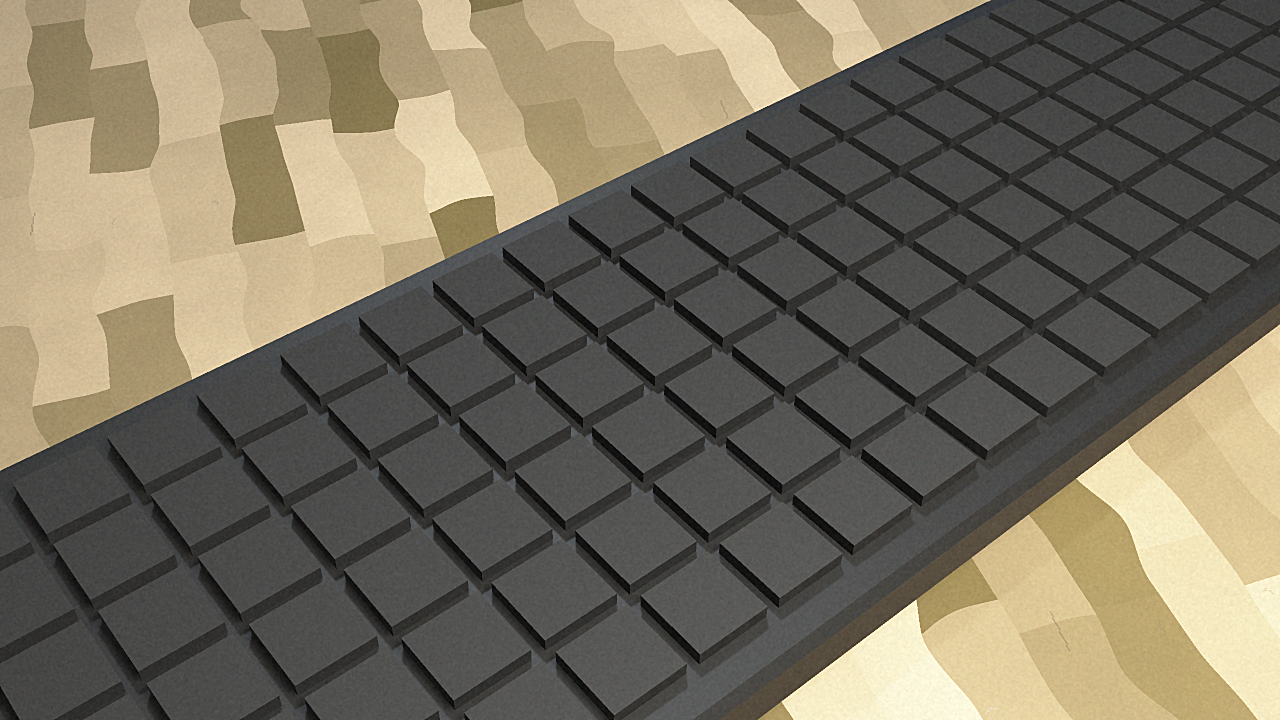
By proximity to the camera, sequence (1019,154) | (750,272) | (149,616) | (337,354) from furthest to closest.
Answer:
(1019,154) > (750,272) > (337,354) > (149,616)

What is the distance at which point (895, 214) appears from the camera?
1.087 feet

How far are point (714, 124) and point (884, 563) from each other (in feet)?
0.541

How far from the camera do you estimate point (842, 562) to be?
260mm

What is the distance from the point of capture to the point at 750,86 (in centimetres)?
40.1

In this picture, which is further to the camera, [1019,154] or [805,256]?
[1019,154]

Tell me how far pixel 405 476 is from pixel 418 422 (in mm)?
14

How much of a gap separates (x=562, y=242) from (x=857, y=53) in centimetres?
14.0

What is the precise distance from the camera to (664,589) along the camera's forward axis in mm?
251

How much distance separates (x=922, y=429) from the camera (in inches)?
11.05

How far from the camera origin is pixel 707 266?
1.037 feet

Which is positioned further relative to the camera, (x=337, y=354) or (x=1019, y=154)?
(x=1019, y=154)

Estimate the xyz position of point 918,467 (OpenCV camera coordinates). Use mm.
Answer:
(54, 21, 273)

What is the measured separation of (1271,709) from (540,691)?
13.3cm

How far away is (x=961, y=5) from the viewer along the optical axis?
43.6 cm

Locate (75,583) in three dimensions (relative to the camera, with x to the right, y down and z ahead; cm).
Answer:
(-10.2, 4.0, 25.3)

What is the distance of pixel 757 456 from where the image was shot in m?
0.274

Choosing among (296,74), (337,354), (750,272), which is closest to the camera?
(337,354)

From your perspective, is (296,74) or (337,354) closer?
(337,354)

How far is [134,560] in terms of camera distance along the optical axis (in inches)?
9.96

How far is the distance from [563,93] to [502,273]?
10.1cm

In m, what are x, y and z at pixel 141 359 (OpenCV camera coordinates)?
(-0.112, 0.000, 0.315)

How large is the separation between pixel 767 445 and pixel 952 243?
8.0cm
